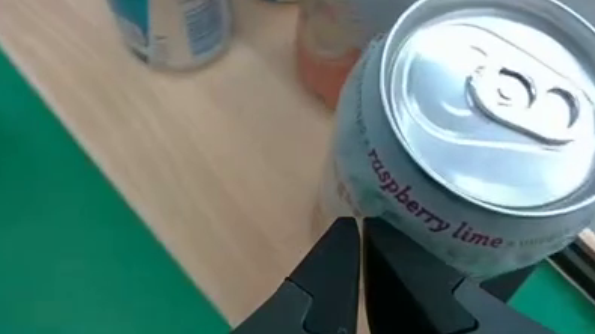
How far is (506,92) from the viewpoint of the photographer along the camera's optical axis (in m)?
0.099

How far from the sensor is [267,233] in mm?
213

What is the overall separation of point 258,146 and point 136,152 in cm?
5.5

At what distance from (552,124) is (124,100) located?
0.192 metres

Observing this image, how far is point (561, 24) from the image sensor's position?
108mm

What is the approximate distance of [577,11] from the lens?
150.9 cm

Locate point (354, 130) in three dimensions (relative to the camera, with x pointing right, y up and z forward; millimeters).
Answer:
(13, 8, 108)

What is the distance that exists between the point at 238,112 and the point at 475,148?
153mm

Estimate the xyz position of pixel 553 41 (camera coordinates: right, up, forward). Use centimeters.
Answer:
(5.8, 2.9, 10.7)

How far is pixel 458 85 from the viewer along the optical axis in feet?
0.329

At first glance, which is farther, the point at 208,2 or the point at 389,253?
the point at 208,2

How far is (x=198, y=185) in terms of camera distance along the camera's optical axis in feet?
0.721

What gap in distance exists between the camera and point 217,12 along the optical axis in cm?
21.1

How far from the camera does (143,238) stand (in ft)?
1.166

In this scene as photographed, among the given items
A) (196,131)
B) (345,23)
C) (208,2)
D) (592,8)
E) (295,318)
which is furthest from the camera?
(592,8)

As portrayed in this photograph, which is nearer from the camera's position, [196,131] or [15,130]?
[196,131]

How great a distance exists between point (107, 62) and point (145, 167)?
0.059 metres

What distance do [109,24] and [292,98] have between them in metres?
0.100

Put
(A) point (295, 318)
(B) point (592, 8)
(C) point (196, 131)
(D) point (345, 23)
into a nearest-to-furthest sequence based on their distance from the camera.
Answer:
(A) point (295, 318), (D) point (345, 23), (C) point (196, 131), (B) point (592, 8)

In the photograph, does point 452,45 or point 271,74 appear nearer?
point 452,45

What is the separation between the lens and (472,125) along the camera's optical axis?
0.097 meters

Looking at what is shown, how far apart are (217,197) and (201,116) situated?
0.041 metres

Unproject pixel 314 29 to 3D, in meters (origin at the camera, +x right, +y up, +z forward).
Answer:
(0.007, 0.053, 0.185)
